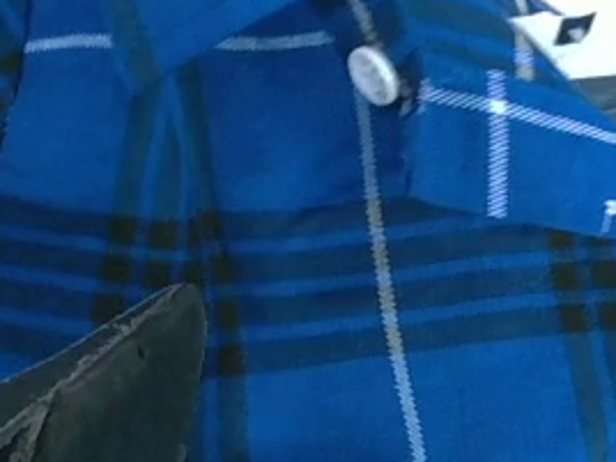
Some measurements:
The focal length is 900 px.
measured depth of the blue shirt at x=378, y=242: 23 centimeters.
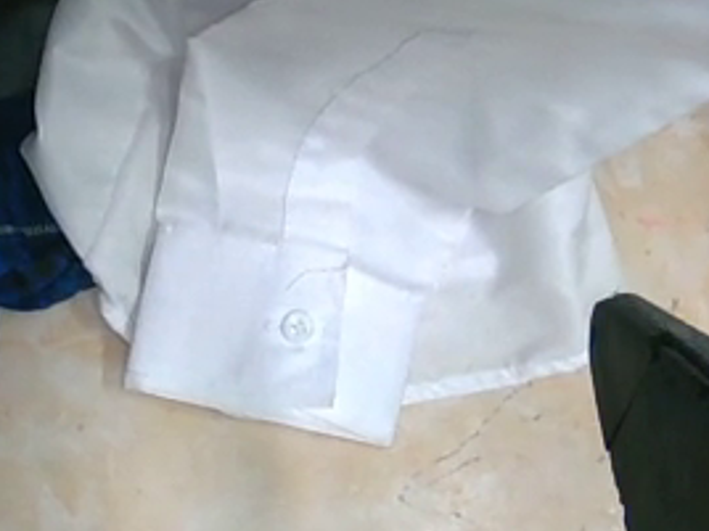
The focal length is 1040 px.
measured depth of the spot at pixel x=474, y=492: 38 centimeters.
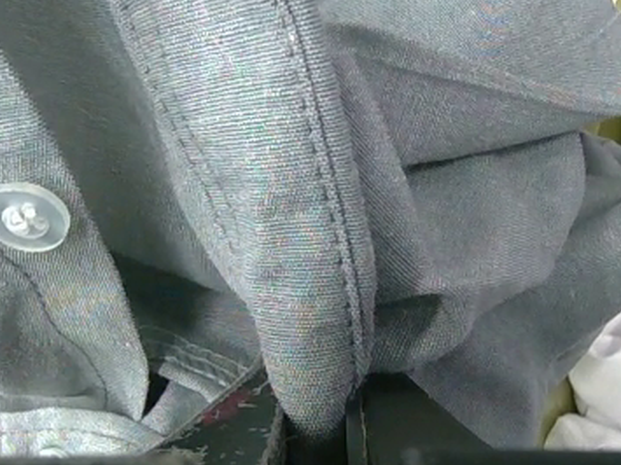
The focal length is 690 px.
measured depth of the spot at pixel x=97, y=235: 11 centimeters.
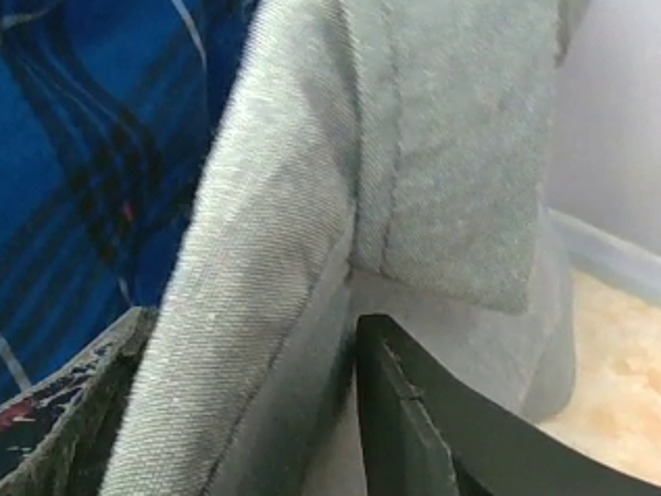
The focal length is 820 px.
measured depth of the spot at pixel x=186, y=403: 9 centimeters.
